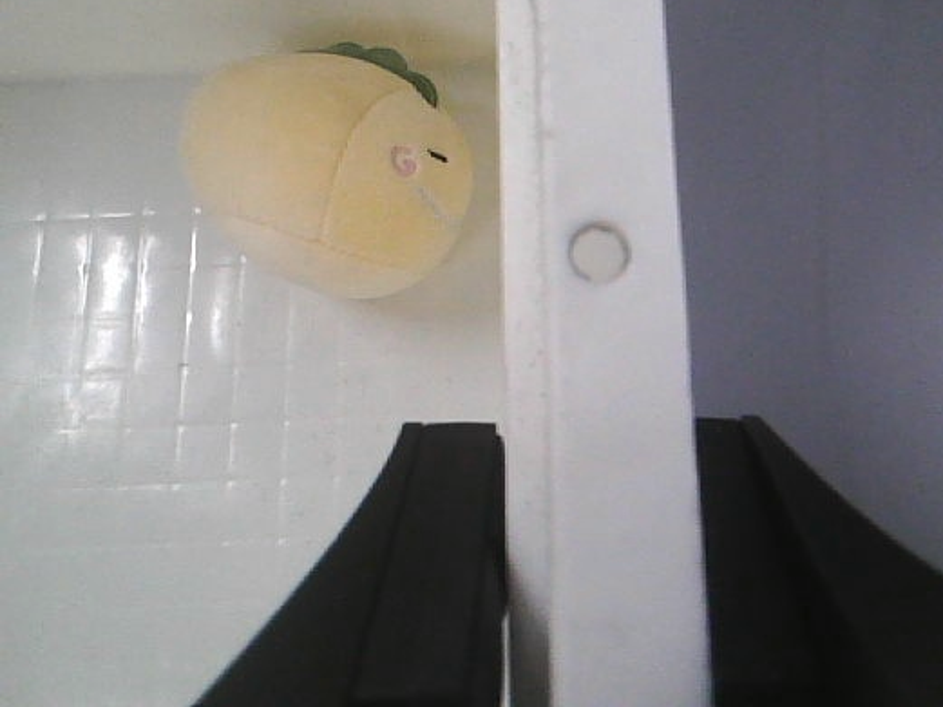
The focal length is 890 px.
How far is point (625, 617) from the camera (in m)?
0.083
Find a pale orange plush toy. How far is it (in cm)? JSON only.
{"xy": [328, 163], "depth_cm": 28.2}
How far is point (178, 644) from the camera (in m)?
0.297
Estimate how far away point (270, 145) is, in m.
0.283
